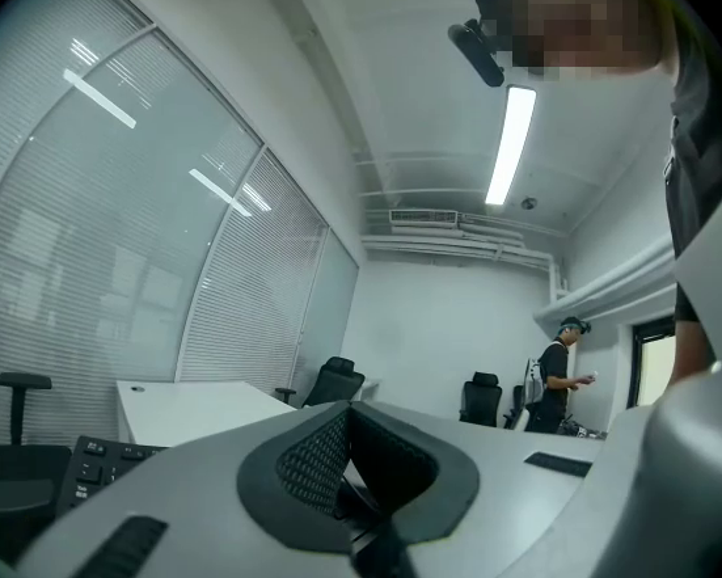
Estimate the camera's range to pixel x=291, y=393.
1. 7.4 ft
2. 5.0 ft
2. 5.0 ft
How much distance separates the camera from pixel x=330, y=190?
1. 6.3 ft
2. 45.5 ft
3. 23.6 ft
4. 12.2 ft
1. 6.3 ft
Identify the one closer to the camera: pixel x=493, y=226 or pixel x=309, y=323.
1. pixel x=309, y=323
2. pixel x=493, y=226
1. pixel x=309, y=323
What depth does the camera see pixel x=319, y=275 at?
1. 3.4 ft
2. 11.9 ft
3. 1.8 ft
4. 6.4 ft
4. 6.4 ft
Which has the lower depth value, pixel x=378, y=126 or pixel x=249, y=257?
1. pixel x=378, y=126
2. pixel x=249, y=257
2. pixel x=249, y=257
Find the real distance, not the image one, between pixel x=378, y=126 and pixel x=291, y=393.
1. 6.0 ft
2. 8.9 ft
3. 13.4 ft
2. 8.9 ft
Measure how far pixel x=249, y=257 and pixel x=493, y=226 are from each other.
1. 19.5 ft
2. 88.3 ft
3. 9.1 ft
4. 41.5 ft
3. 9.1 ft
